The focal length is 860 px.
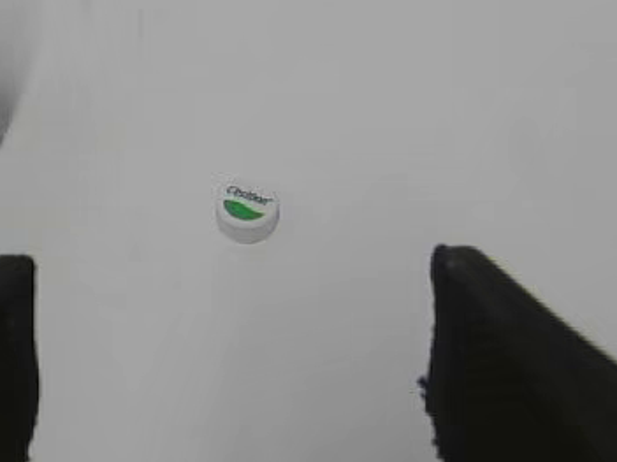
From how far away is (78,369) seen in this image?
0.38 metres

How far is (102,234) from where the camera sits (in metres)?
0.42

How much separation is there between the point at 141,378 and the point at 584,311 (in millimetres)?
206

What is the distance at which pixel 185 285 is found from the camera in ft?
1.35

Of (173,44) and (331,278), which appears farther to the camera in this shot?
(173,44)

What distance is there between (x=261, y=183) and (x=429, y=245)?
0.298ft

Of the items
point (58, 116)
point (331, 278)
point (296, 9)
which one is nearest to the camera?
point (331, 278)

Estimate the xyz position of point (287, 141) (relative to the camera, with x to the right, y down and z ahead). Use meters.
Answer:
(-0.011, -0.048, 0.465)

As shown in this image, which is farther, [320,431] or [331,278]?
[331,278]

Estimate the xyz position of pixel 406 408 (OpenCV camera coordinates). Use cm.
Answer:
(4.2, 7.5, 38.6)

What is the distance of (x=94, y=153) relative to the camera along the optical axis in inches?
17.74

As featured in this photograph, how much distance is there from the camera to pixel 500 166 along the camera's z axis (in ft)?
1.53

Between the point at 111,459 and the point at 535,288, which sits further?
the point at 535,288

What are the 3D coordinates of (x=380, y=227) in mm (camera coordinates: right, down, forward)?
(36, -2, 439)

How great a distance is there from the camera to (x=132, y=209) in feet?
1.42

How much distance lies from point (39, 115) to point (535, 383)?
0.42 m

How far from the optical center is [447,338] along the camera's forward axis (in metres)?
0.11

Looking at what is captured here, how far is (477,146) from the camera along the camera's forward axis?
18.62 inches

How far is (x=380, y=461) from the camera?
0.37 meters

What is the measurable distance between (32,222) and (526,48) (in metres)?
0.30

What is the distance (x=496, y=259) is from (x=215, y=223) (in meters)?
0.14

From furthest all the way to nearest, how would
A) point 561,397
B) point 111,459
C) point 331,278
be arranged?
1. point 331,278
2. point 111,459
3. point 561,397

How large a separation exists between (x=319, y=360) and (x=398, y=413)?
0.04 meters
